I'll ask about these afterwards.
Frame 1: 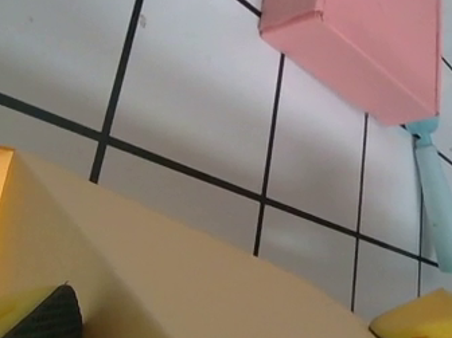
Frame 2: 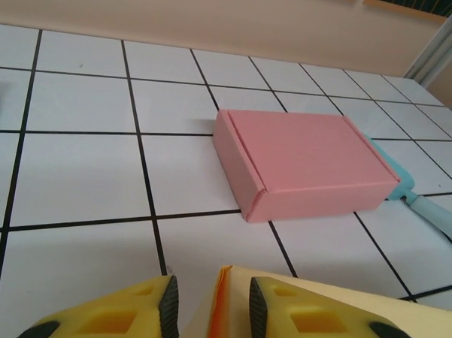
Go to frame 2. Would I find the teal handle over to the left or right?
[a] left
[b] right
b
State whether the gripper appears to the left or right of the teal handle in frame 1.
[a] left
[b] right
a
